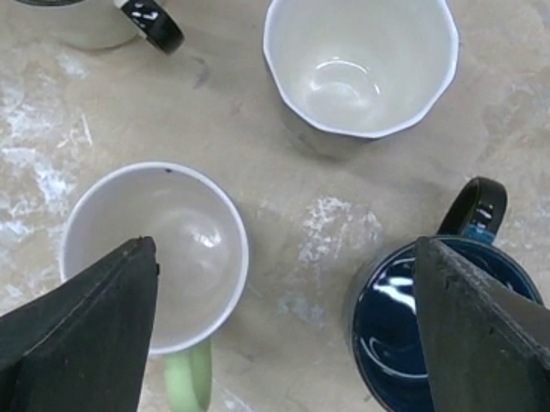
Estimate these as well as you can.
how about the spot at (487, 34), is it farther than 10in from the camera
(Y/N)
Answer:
Y
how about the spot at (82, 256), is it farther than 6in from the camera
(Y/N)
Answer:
Y
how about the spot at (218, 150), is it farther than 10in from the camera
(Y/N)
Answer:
Y
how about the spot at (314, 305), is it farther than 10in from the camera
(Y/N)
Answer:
Y
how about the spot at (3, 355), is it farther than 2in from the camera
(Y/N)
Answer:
Y
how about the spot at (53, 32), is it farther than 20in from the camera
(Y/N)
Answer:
N
